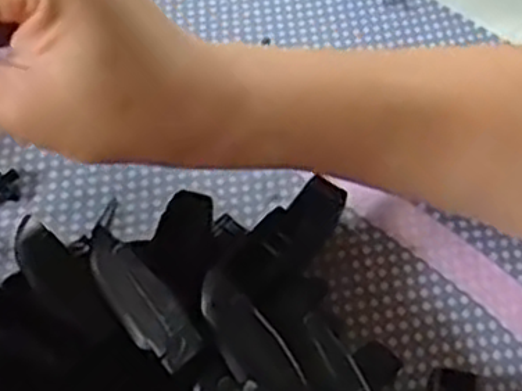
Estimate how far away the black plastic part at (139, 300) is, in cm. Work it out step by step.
Opposite edges: (92, 233), (188, 364)
Real size ≈ 5.1 cm
Size in pixels = √((188 - 92)² + (364 - 233)²) = 162 px
Focal length ≈ 870 px
Depth = focal length × real size / size in pixels = 870 × 5.1 / 162 = 27.4 cm
